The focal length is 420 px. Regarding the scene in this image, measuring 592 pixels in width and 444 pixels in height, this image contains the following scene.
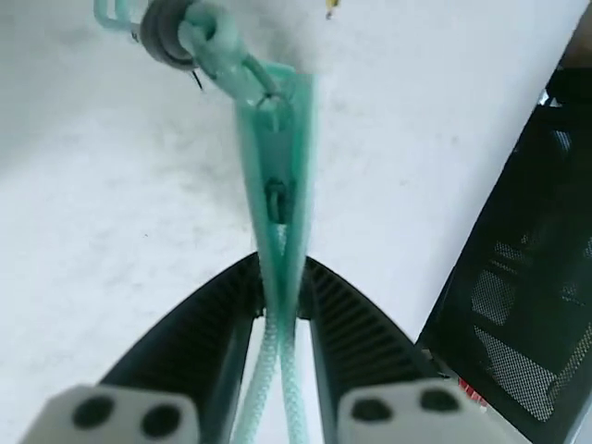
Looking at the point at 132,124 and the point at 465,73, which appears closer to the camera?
the point at 132,124

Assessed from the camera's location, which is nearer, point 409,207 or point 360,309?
point 360,309

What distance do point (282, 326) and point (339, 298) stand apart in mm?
23

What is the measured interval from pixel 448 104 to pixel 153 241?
0.950ft

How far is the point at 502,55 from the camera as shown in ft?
1.361

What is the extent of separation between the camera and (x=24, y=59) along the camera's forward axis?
7.46 inches

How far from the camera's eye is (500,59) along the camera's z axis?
0.415 meters

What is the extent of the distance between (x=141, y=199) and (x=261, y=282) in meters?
0.147

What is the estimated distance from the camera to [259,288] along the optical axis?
0.127 metres

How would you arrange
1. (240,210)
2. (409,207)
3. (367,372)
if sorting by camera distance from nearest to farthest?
(367,372), (240,210), (409,207)

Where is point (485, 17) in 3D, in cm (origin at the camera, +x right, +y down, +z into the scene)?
(16.2, -18.5, 37.7)

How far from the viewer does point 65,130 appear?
0.210 meters

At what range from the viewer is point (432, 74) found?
0.362m

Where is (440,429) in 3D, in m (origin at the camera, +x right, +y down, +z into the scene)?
(0.023, 0.035, 0.071)

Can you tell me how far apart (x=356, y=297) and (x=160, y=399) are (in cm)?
5.8

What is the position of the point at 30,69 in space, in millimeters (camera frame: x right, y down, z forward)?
(-126, -70, 192)

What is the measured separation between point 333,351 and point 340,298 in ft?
0.068

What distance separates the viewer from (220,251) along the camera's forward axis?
294mm

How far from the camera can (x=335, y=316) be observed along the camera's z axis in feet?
0.361

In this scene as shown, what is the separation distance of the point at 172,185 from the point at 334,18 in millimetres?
154

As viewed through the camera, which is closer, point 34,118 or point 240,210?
point 34,118

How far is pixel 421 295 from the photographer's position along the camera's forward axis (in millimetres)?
484

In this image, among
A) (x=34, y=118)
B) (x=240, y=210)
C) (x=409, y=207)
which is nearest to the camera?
(x=34, y=118)
